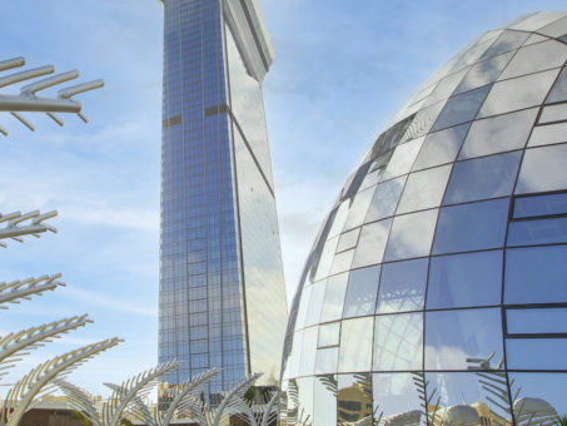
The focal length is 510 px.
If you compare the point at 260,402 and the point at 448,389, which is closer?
the point at 448,389

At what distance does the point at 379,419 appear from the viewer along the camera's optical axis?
13.0m

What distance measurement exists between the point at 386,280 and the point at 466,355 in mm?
2799

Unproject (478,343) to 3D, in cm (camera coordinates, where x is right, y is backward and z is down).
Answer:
(427, -1229, 291)

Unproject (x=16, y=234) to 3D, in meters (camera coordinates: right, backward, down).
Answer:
(-8.12, -14.47, 0.68)

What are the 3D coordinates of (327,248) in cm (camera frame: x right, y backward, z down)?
(139, -1767, 119)

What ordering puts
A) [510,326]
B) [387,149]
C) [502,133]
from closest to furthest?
[510,326], [502,133], [387,149]

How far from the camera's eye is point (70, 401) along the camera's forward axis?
3984cm

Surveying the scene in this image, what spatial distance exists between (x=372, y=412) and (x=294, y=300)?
6.79m

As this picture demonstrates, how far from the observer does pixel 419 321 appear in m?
13.2

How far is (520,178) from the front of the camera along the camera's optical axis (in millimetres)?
13736

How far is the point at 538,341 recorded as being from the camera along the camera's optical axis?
11771 millimetres

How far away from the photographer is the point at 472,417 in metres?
11.9

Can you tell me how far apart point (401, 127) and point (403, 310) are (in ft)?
22.9

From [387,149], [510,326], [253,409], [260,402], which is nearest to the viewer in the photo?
[510,326]

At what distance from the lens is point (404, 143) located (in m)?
17.0

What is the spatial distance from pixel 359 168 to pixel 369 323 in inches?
259

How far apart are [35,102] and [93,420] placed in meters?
37.2

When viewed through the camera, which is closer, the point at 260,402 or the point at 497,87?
the point at 497,87

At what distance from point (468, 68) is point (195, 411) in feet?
127

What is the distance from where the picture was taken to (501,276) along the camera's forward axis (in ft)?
41.6

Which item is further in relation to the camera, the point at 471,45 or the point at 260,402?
the point at 260,402

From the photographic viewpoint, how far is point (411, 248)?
14.3m
